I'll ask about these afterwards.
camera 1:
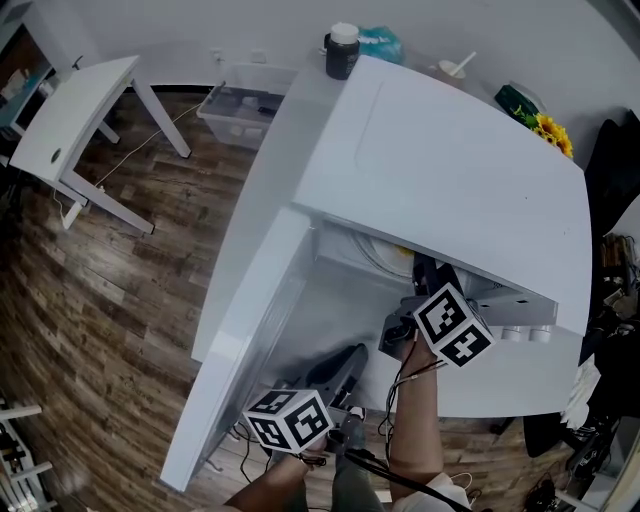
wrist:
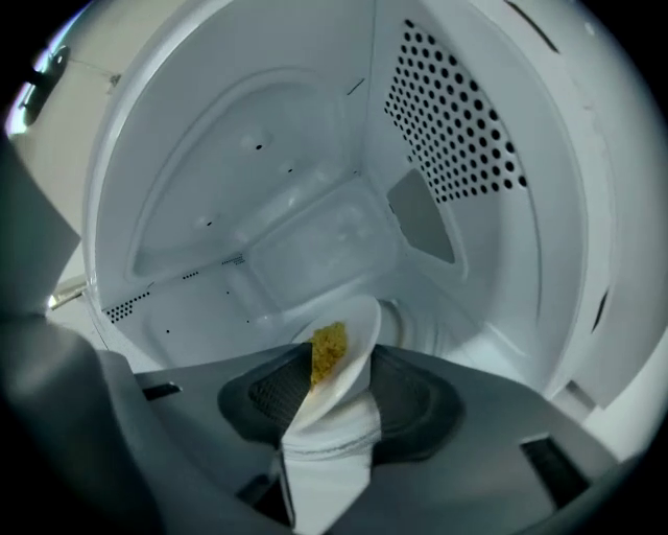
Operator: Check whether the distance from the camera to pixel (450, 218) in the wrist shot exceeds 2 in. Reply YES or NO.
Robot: YES
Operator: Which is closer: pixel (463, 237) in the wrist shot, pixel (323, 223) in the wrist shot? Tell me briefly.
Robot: It looks like pixel (463, 237) in the wrist shot is nearer.
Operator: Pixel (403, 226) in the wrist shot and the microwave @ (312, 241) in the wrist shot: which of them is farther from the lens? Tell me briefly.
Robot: The microwave @ (312, 241) in the wrist shot is more distant.
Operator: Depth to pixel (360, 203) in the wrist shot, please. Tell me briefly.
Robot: Estimated at 10.2 in.
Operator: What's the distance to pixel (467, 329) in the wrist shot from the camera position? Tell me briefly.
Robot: Roughly 3.8 in from the viewpoint.
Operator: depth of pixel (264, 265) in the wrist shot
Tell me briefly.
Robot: It's about 12.0 in away.
